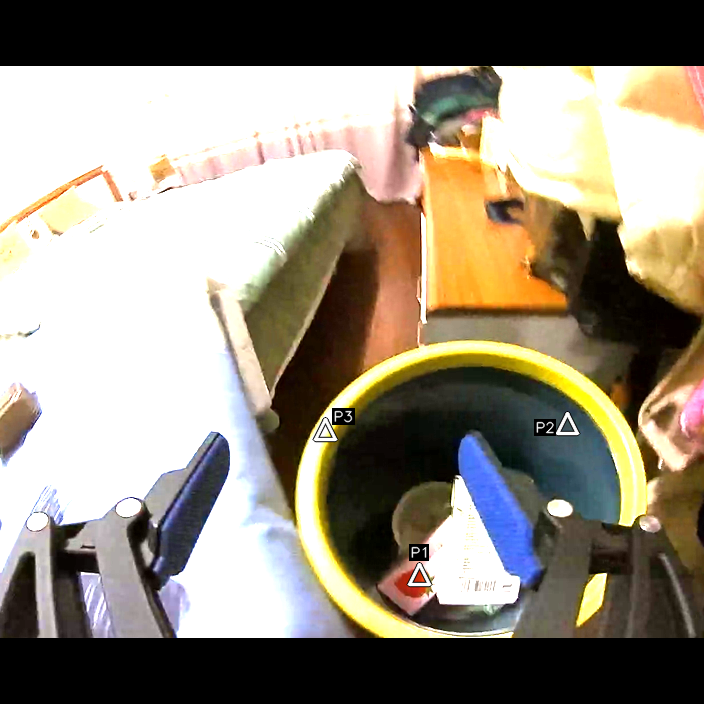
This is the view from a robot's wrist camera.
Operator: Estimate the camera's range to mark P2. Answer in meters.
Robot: 0.235
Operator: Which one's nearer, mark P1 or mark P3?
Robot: mark P3
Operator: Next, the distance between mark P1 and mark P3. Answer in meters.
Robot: 0.172
